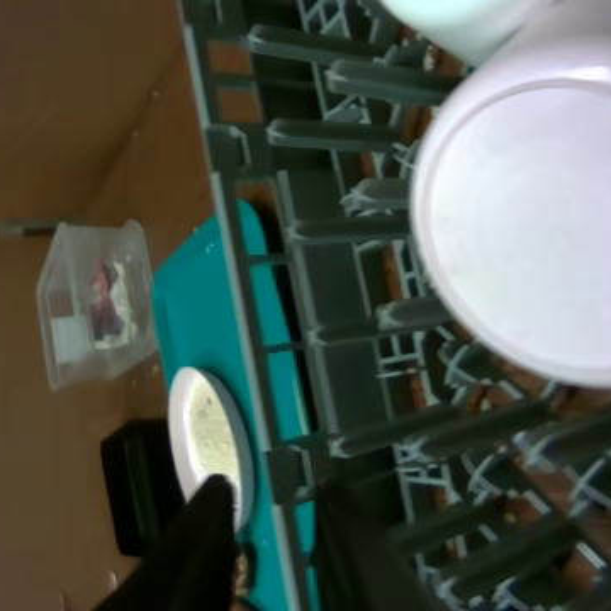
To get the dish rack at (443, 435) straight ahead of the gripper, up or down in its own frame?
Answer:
down
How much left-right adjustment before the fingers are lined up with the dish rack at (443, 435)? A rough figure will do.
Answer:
right by 7 centimeters
